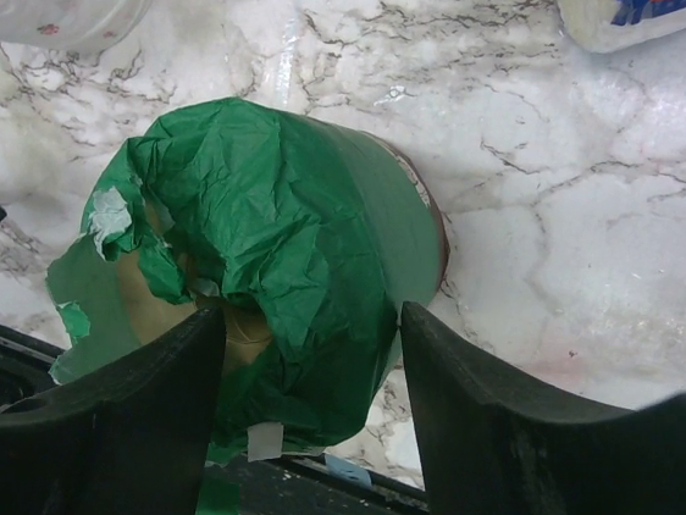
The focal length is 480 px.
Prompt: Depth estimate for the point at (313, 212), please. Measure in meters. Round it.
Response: About 0.13 meters.

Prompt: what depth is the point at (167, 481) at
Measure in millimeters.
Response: About 94 millimeters.

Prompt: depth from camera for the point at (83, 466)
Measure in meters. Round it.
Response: About 0.06 meters.

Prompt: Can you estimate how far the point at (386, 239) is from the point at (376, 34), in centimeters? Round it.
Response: About 14 centimeters.

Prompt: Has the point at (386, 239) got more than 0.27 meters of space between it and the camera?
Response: No.

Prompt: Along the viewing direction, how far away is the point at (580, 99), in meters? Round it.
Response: About 0.21 meters.

